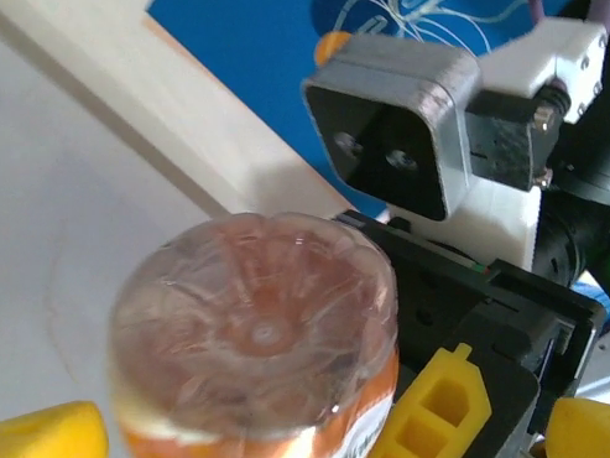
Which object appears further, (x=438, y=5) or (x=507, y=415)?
(x=438, y=5)

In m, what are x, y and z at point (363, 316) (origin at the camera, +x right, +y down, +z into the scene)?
(0.010, 0.015, 0.085)

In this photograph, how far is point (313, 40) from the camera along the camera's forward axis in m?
0.617

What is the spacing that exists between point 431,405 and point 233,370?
0.203 feet

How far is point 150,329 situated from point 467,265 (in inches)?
4.17

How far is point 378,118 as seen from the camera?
11.9 centimetres

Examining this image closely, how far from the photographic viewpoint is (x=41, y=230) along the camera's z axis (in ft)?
1.512

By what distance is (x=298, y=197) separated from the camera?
0.706 metres

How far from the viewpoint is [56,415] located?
8.4 cm

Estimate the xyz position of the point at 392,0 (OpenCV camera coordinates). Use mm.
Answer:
(105, -271, 582)

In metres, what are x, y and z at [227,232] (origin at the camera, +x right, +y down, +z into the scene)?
(-0.016, 0.001, 0.103)

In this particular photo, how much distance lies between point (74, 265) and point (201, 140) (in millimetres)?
298

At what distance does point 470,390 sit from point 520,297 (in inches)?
1.38

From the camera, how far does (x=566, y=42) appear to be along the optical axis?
11.6 centimetres

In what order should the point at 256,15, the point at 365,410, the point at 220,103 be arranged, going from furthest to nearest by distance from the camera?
the point at 220,103, the point at 256,15, the point at 365,410

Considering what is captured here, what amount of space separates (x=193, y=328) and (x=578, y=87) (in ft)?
0.347

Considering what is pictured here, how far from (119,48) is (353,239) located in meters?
0.678

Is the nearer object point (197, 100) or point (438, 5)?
point (438, 5)

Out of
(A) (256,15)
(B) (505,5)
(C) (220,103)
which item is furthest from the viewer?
(C) (220,103)

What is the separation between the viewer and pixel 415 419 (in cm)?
11.4

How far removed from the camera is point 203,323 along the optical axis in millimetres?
88

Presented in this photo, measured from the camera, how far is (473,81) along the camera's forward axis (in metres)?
0.111

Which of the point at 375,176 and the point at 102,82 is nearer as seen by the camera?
the point at 375,176
